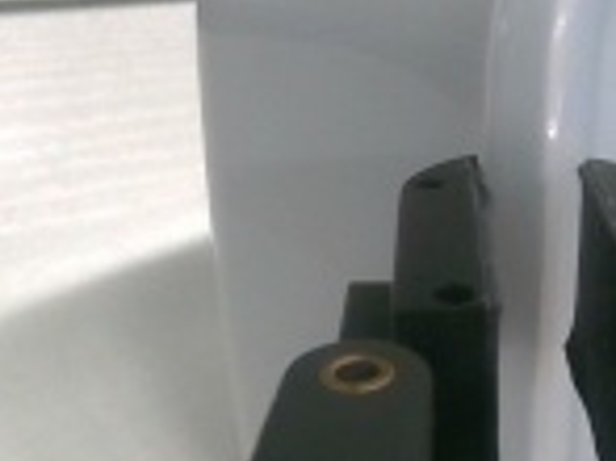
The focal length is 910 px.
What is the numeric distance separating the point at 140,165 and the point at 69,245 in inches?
2.46

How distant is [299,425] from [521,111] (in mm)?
74

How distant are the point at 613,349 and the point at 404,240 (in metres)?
0.024

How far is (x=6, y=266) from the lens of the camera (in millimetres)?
407

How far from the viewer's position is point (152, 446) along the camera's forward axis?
0.382 meters

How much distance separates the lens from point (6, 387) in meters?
0.373

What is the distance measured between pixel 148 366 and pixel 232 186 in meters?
0.226

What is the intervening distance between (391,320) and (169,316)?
1.132 ft

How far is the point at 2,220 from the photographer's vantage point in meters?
0.418

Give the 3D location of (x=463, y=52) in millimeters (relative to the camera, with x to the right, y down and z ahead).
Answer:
(24, -28, 141)

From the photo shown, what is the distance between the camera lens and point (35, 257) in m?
0.416

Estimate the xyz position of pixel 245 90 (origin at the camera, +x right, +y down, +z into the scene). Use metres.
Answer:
(-0.012, -0.028, 0.188)

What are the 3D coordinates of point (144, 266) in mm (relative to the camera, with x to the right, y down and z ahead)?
(-73, 17, 438)

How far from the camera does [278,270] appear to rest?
0.631ft

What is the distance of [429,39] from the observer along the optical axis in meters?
0.148

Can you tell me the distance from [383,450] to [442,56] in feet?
0.304

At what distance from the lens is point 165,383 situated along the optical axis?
404 mm

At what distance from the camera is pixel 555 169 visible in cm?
12.9
